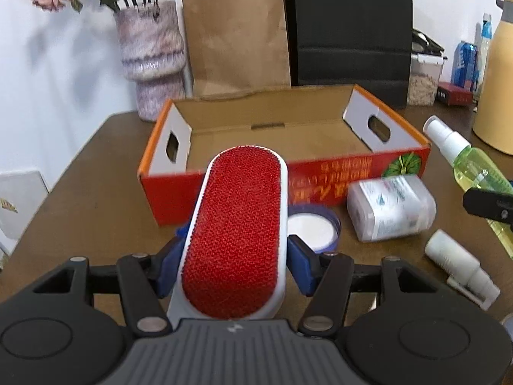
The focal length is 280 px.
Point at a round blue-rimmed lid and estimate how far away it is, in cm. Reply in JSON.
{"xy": [313, 226], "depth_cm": 28.4}
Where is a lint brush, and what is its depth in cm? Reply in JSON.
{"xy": [237, 234], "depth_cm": 14.1}
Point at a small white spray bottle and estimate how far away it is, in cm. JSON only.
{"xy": [462, 267], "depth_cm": 18.7}
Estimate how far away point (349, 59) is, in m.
0.492
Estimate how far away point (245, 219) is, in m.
0.147
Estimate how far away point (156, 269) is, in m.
0.102
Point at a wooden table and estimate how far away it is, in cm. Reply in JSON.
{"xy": [94, 184], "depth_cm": 39.4}
